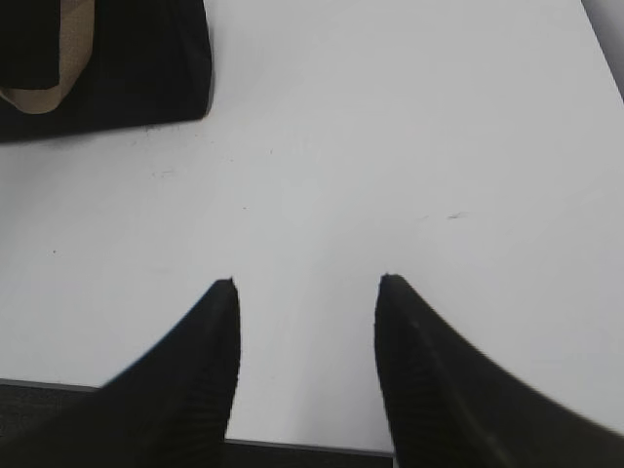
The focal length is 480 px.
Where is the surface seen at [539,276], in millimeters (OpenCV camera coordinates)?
(170, 45, 362)

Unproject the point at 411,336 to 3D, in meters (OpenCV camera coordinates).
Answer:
(0.018, 0.023, 0.090)

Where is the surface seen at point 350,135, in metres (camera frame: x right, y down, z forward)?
(0.034, -0.076, 0.445)

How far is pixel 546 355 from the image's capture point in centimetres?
32.9

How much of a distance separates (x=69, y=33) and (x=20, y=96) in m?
0.072

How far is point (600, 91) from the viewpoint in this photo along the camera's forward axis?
18.51 inches

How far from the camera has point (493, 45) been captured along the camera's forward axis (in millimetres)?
510

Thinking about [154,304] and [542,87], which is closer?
[154,304]

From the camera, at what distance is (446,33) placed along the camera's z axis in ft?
1.714

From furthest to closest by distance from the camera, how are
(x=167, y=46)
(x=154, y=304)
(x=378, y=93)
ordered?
(x=378, y=93), (x=167, y=46), (x=154, y=304)

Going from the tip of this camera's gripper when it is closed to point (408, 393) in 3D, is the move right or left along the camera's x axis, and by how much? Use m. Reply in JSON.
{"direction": "right", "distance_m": 0.019}

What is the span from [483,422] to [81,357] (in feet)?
1.091

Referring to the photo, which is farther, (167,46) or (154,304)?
(167,46)

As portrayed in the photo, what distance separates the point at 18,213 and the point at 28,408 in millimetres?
165

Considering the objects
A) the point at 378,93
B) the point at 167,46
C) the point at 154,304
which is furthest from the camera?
the point at 378,93

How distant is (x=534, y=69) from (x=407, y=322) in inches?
18.70

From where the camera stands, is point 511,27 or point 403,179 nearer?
point 403,179

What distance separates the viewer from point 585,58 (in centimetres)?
49.6

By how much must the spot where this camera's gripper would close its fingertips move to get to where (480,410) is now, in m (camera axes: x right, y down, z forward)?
(0.024, 0.002, -0.054)

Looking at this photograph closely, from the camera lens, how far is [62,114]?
424mm

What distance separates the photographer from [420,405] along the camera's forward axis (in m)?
0.085

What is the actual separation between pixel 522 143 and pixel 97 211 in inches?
14.74

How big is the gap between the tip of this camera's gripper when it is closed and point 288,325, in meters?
0.228

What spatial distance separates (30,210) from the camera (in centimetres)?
40.3

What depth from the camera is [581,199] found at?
40.1 centimetres

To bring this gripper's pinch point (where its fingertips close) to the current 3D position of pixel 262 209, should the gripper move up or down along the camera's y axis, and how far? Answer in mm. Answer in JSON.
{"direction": "up", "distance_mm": 31}

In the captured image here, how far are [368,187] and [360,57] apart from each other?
0.171 meters
